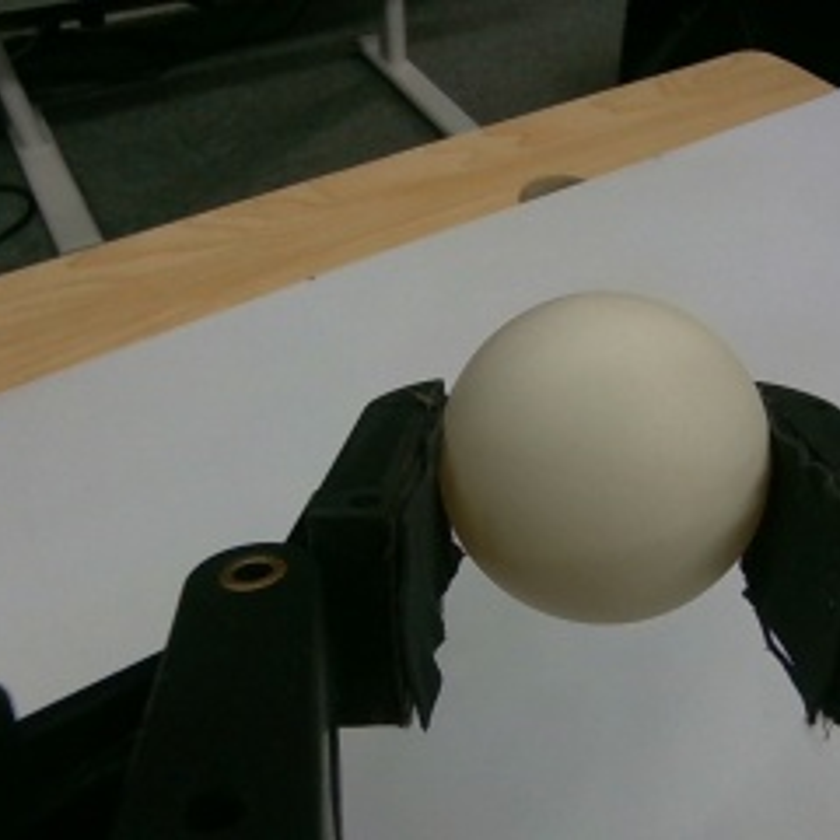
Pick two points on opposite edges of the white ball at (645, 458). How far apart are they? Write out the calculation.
Real size ≈ 3.9 cm
Edge pixels: (442, 458), (768, 458)
Apparent size = 768 - 442 = 326 px
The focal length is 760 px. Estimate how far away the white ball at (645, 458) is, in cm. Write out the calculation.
Distance = focal length · real size / apparent size = 760 · 3.9 / 326 = 9.1 cm
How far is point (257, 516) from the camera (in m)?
0.249
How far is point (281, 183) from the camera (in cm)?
141.0
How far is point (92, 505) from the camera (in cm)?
24.7
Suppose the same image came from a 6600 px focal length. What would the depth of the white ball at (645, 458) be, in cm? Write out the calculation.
Distance = focal length · real size / apparent size = 6600 · 3.9 / 326 = 79.0 cm
